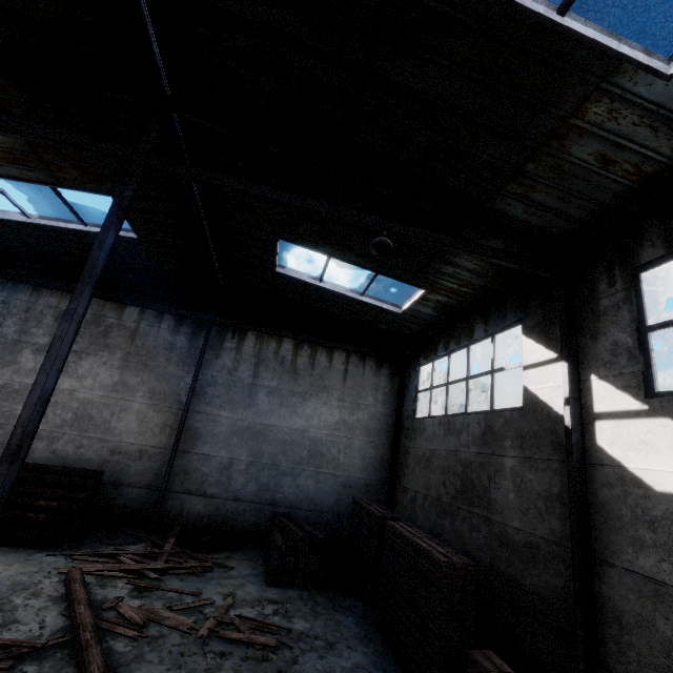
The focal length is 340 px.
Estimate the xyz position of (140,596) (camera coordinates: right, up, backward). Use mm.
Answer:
(-3975, -5275, -6820)

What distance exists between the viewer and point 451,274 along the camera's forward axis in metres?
8.61

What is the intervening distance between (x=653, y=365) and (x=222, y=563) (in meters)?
10.4

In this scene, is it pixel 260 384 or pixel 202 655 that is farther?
pixel 260 384

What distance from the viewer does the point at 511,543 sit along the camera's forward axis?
665 centimetres

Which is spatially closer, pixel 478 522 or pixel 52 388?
pixel 52 388

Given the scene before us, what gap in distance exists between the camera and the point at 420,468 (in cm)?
1102

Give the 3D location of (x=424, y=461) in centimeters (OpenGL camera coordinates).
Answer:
(283, -401, -1084)

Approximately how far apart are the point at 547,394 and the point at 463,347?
364 centimetres

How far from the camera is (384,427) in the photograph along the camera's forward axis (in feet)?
43.6

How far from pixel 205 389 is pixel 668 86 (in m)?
13.0

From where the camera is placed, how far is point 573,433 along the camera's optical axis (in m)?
5.62

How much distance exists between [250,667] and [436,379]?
30.0 metres

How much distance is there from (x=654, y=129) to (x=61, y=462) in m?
16.0

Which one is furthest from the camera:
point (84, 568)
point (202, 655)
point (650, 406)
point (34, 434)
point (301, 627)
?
point (84, 568)

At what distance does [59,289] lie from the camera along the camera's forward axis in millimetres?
12062

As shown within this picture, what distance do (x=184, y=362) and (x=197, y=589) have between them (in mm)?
7240

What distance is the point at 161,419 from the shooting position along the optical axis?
11758 millimetres

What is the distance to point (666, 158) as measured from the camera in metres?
4.69

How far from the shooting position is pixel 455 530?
8.47m

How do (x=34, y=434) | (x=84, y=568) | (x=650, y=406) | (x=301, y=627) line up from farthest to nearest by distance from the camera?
(x=84, y=568) > (x=301, y=627) > (x=650, y=406) > (x=34, y=434)

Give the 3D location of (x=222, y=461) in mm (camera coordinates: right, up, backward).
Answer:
(-3997, -4366, -11789)

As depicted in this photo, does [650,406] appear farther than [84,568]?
No
